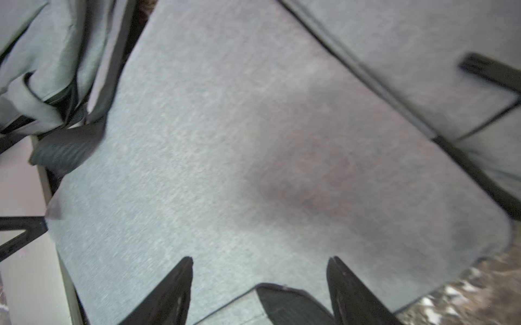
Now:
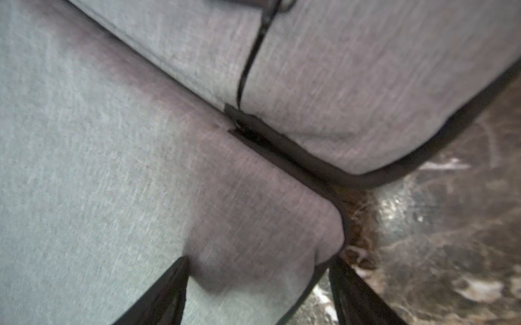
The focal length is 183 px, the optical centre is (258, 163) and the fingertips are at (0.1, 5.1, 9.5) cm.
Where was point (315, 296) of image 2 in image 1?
[421, 298]
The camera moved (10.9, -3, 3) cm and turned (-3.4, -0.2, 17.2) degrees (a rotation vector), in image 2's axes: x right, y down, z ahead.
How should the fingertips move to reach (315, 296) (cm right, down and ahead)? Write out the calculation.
Match in image 1: (421, 298)
Lens distortion: small
Corrected for the turn = (421, 298) rotated by (3.4, 0.2, -17.2) degrees = (447, 231)
Shift in x = 447 - 315 = 132 px
Pixels from centre = 447 - 258 = 189 px
Depth = (focal length * move right - pixels from centre * move ahead) / shift = (183 * 10.9 - 189 * 3) / 132 = (1994.7 - 567) / 132 = 1427.7 / 132 = 10.8 cm
Right of the camera ≈ 3.4 cm
Down from the camera ≈ 7.4 cm
From the fingertips = (right, down, depth) - fingertips = (3.4, 7.4, 10.8) - (0.1, 5.1, 9.5) = (3.3, 2.3, 1.3) cm
Is that point where the fingertips would close? no
